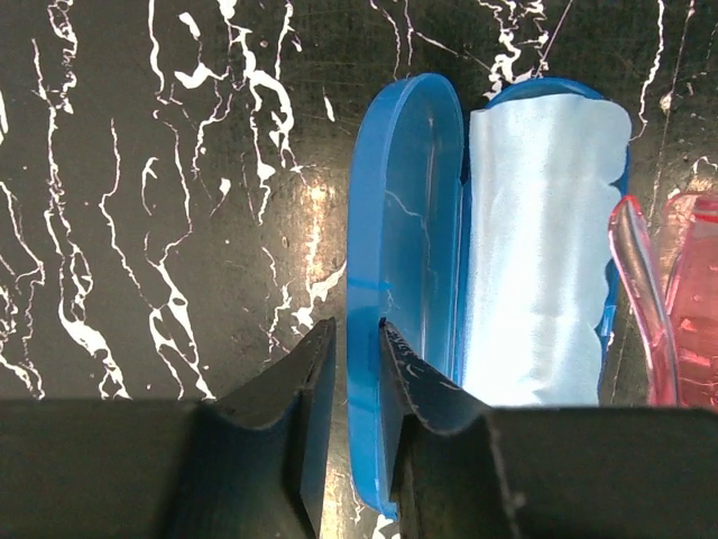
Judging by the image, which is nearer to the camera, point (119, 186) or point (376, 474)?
point (376, 474)

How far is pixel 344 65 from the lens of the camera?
17.7 cm

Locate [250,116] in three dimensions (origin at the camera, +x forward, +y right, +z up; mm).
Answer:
(190, -48, 68)

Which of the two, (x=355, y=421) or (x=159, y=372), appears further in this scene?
(x=159, y=372)

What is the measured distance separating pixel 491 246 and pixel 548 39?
0.080 meters

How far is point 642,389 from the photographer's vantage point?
0.634ft

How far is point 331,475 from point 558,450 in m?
0.228

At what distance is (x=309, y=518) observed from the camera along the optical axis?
98mm

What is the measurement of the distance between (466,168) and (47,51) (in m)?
0.195

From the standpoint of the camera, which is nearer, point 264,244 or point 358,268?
point 358,268

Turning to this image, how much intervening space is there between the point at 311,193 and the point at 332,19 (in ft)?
0.230

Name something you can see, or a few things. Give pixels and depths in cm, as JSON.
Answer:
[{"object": "pale blue satin cloth", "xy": [539, 258], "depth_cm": 15.6}]

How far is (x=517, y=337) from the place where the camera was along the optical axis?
0.162 metres

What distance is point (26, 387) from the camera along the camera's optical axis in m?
0.257

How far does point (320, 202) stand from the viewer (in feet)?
0.640

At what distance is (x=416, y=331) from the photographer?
18.5cm

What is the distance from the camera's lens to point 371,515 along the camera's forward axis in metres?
0.238

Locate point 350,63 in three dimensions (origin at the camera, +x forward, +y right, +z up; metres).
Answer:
(0.177, -0.004, 0.085)
